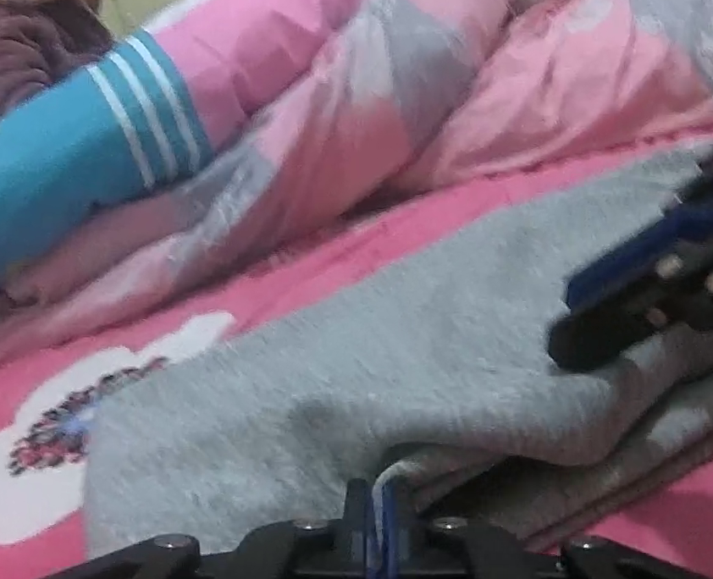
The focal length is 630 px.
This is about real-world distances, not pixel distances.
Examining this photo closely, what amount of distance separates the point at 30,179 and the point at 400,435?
0.509m

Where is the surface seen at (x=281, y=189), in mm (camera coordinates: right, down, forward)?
(-69, -93, 576)

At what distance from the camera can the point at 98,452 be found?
10.15 inches

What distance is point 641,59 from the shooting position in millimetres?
603

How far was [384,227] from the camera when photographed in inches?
23.37

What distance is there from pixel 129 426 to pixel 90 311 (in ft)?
1.083

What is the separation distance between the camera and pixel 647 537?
159mm

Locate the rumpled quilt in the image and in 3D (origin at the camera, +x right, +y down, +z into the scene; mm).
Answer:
(495, 47), at (164, -291, 707)

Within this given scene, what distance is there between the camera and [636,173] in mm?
394

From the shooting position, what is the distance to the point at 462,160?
665 mm

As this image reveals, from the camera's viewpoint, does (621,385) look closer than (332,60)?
Yes

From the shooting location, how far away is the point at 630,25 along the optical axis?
0.653m

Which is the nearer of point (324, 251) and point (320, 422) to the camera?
point (320, 422)

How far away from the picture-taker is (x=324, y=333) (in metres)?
0.309

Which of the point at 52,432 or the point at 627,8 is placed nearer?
the point at 52,432

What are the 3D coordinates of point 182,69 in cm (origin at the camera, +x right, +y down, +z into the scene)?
(-17.0, -21.8, 58.0)

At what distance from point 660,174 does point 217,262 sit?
381mm

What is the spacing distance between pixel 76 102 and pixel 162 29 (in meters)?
0.128

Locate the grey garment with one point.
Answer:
(368, 344)
